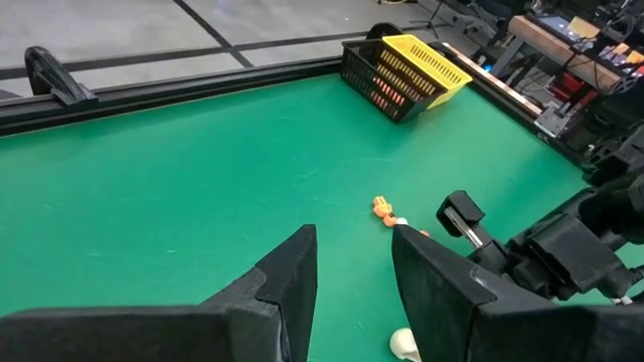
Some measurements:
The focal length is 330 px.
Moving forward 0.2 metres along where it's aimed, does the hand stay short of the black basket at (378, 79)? Yes
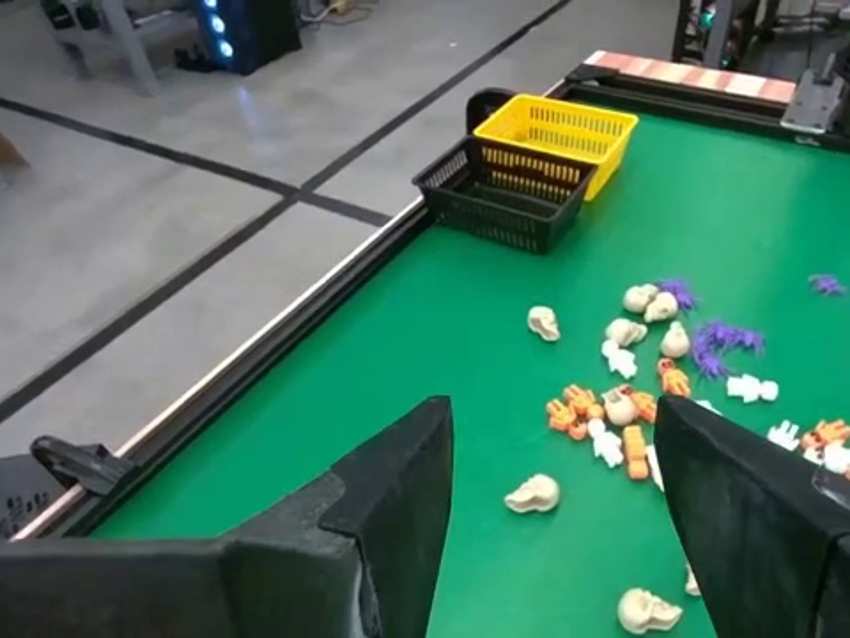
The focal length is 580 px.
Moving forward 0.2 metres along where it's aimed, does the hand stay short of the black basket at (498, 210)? Yes
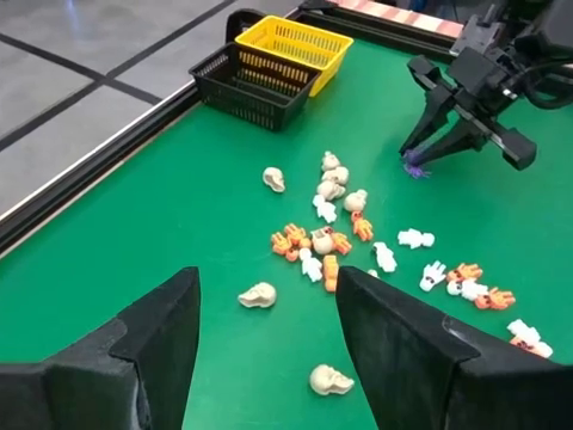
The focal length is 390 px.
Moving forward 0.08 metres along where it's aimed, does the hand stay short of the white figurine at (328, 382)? Yes
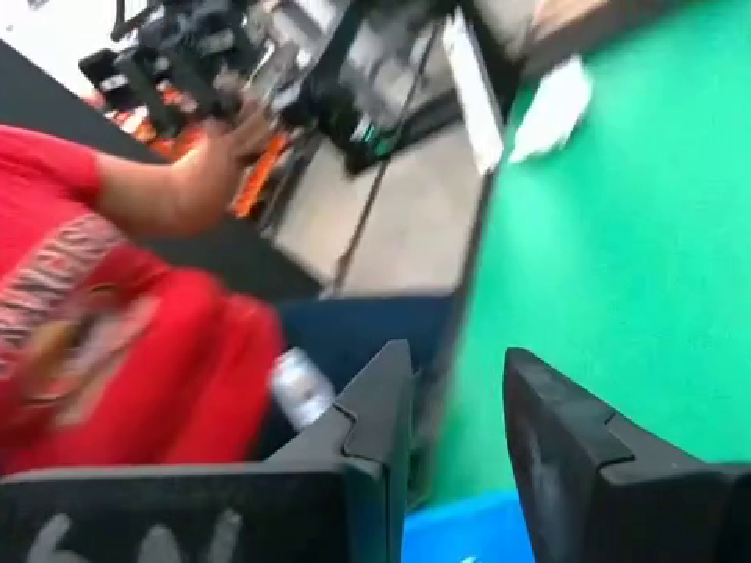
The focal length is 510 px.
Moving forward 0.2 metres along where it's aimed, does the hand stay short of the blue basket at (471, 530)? No
